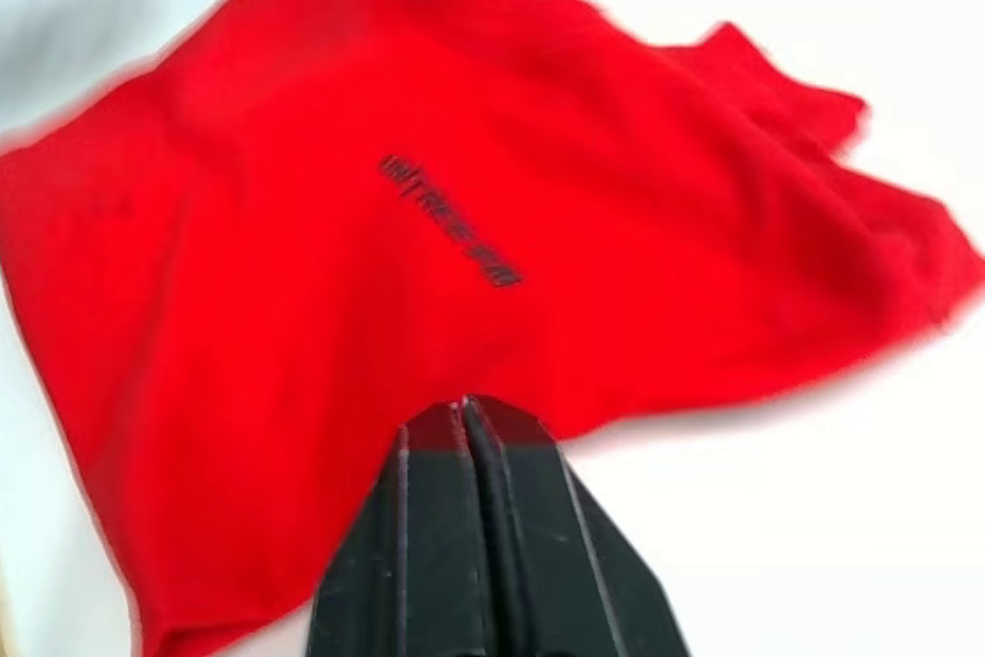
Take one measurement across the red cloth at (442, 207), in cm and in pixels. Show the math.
Physical span: about 22.0 cm
Opposite edges: (47, 388), (764, 61)
Span in the image = sqrt((764 - 47)^2 + (388 - 61)^2) = 788 px
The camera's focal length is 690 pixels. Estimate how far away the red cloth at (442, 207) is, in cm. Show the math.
Depth = focal length * physical span / span in the image = 690 * 22.0 / 788 = 19.3 cm
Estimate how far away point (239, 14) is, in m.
0.268
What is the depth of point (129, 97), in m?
0.265
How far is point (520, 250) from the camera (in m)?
0.162
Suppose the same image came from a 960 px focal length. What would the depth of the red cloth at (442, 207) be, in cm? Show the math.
Depth = focal length * physical span / span in the image = 960 * 22.0 / 788 = 26.8 cm
